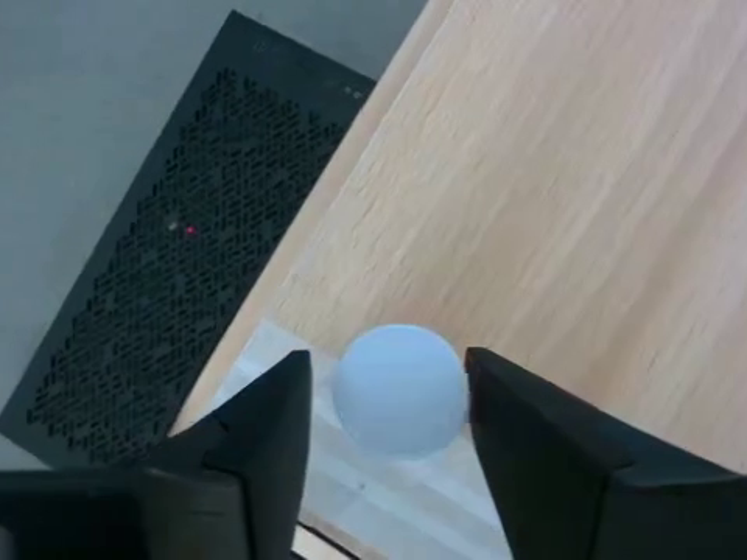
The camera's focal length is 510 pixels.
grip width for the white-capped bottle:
1.0 inches
